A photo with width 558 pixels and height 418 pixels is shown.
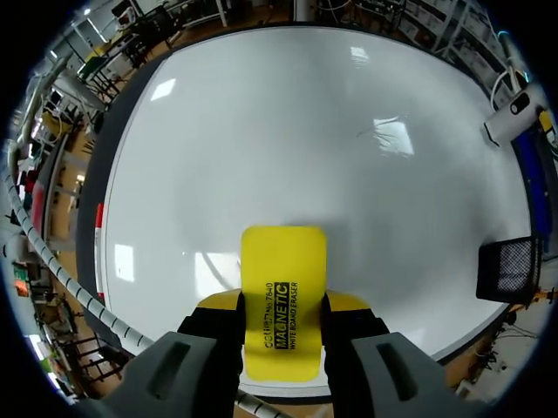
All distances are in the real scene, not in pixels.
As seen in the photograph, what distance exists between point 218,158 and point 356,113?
0.157 meters

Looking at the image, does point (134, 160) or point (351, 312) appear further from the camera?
point (134, 160)

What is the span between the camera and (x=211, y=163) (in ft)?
0.558

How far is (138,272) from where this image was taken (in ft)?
0.502

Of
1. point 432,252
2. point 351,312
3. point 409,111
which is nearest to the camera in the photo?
point 351,312

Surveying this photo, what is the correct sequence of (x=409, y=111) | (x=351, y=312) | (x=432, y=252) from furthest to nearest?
1. (x=409, y=111)
2. (x=432, y=252)
3. (x=351, y=312)

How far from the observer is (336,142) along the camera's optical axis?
16.6 centimetres

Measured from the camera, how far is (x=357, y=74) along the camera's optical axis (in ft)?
0.612

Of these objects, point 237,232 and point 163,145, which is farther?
point 163,145

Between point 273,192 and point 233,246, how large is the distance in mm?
58

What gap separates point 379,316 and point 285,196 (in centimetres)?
14.1

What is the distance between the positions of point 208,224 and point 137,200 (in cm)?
11.2

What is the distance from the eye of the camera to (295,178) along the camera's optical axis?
6.33 inches

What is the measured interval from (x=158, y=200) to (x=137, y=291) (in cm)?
11.1

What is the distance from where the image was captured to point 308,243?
9.7 cm

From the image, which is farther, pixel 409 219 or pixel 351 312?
pixel 409 219

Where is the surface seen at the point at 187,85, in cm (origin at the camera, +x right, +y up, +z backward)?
(-14.9, 19.7, -20.4)

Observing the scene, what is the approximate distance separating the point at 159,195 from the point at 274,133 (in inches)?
5.54

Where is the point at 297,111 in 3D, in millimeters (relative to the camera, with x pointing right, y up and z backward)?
(15, 109, -176)

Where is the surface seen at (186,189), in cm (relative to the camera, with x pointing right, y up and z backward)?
(-9.8, 2.4, -16.6)

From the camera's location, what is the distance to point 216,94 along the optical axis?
19.2 centimetres

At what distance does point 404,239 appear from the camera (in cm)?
14.3

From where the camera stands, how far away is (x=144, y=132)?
19.2 cm
